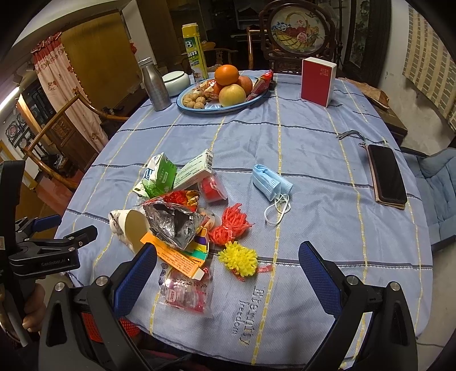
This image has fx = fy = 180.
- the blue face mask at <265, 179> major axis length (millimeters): 66
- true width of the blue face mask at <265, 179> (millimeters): 40
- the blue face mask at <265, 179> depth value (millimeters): 279
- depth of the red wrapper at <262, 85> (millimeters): 438
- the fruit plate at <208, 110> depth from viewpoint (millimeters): 446
